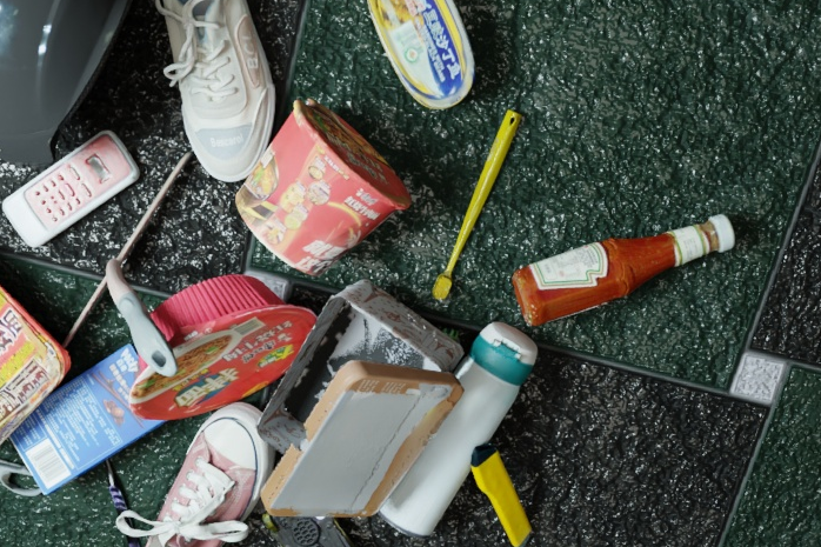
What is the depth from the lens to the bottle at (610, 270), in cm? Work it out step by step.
Edges: (516, 300), (733, 228)
Physical size across the view ≈ 21.6 cm
Apparent size = √((733 − 516)² + (300 − 228)²) = 229 px
Focal length ≈ 1080 px
Distance = focal length × physical size ÷ apparent size = 1080 × 21.6 ÷ 229 = 101.9 cm
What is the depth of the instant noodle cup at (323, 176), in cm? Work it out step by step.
Edges: (295, 100), (409, 207)
Physical size across the view ≈ 14.2 cm
Apparent size = √((409 − 295)² + (207 − 100)²) = 156 px
Distance = focal length × physical size ÷ apparent size = 1080 × 14.2 ÷ 156 = 98.3 cm
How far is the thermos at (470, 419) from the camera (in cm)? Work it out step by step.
Edges: (517, 330), (403, 533)
Physical size across the view ≈ 23.0 cm
Apparent size = √((517 − 403)² + (533 − 330)²) = 233 px
Distance = focal length × physical size ÷ apparent size = 1080 × 23.0 ÷ 233 = 106.6 cm
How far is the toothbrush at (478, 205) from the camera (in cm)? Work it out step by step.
Edges: (515, 111), (437, 300)
Physical size across the view ≈ 19.6 cm
Apparent size = √((515 − 437)² + (300 − 111)²) = 204 px
Distance = focal length × physical size ÷ apparent size = 1080 × 19.6 ÷ 204 = 103.8 cm
